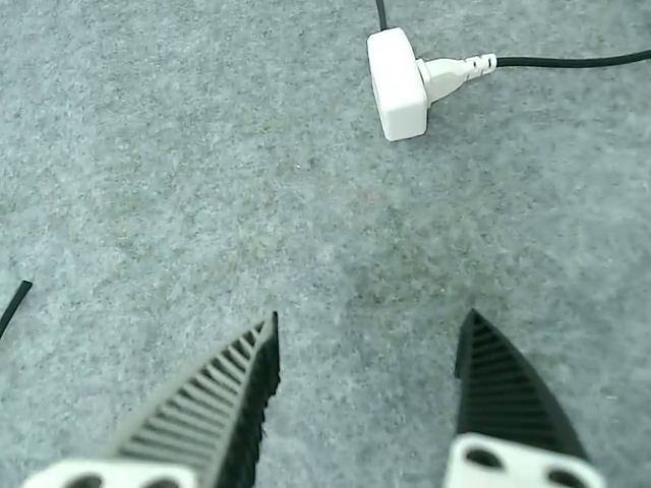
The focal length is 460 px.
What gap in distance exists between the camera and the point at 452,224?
21.4 cm

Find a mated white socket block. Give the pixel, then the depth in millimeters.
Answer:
(399,84), 213 millimeters

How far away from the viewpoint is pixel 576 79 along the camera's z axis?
227mm

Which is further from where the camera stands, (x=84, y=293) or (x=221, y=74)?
(x=221, y=74)

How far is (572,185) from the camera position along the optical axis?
0.211 m

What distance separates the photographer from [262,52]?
0.866ft

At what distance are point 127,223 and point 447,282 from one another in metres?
0.166

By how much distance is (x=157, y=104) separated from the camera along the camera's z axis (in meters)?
0.265

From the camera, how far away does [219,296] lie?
0.729 ft

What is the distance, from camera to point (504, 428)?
8.3 centimetres

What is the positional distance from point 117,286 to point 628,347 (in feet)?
0.765

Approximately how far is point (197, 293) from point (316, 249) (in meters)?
0.062

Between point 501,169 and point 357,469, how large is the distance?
149 mm

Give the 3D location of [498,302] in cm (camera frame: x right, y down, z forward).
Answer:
(7.6, 2.5, 20.0)

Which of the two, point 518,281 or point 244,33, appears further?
point 244,33

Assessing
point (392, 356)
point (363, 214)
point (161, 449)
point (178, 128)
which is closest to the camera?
point (161, 449)

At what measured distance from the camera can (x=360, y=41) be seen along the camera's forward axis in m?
0.255

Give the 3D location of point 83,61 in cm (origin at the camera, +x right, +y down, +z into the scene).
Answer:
(-14.8, -11.3, 28.5)
